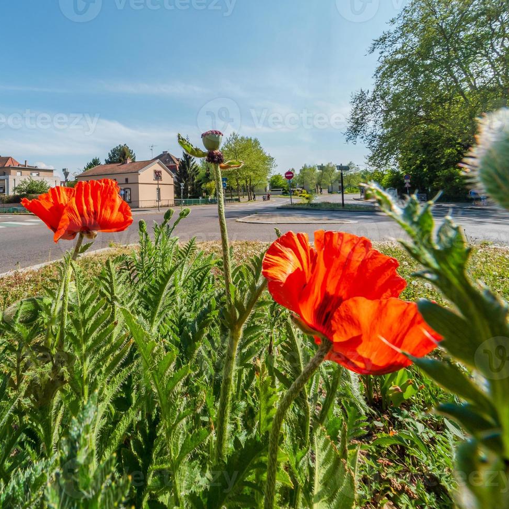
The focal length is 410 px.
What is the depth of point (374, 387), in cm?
42.7
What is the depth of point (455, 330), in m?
0.27
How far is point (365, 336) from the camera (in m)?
0.29
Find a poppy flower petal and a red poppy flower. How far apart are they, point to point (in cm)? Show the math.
Poppy flower petal: pixel (379, 334), depth: about 29.2 cm
Red poppy flower: pixel (348, 299), depth: about 29.4 cm
Gap across the image: about 3.3 cm
Depth gap = 29.4 - 29.2 = 0.2 cm
Straight-line distance = sqrt(gap across the image^2 + depth gap^2) = sqrt(3.3^2 + 0.2^2) = 3.3 cm
